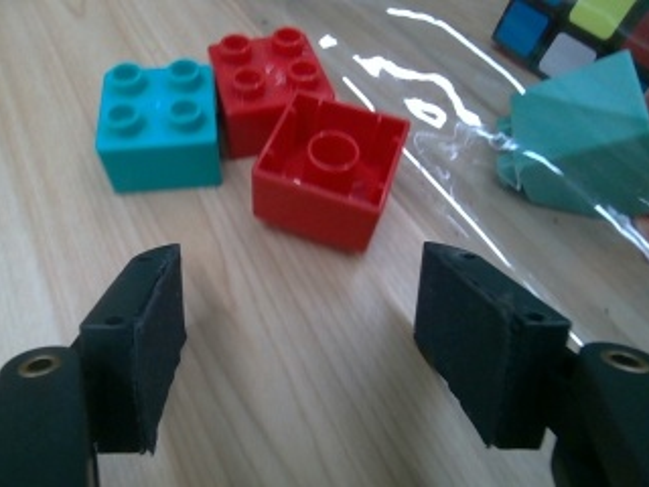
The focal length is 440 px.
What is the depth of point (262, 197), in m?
0.110
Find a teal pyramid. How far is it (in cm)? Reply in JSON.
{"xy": [585, 153], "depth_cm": 10.9}
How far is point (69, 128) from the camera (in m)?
0.142
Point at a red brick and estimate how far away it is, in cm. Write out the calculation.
Location: (270, 61)
Endpoints: (219, 100), (326, 78)
Apparent span = sqrt((326 - 219)^2 + (100 - 78)^2) = 109 px
True span ≈ 3.2 cm
Depth = focal length * true span / apparent span = 440 * 3.2 / 109 = 12.9 cm
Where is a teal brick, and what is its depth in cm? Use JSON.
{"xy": [159, 124], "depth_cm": 11.6}
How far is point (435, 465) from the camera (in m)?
0.092
